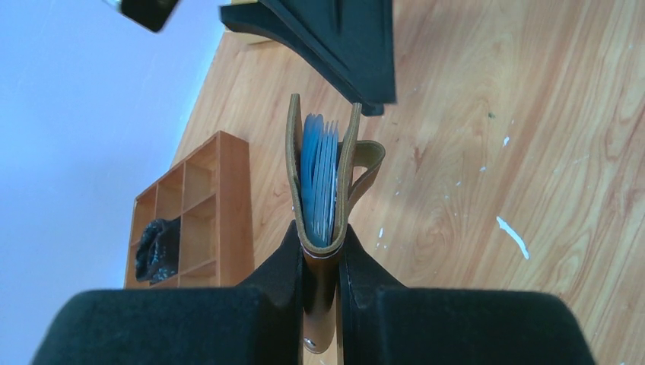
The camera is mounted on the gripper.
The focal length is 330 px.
More than 30 centimeters between the camera and point (63, 185)? Answer: yes
Using depth, how far is point (138, 201) from point (605, 156)? Reply in plain English. Answer: I get 62.1 centimeters.
Which is the far one, point (454, 172) or point (138, 201)? Reply in plain English. Answer: Point (138, 201) is farther.
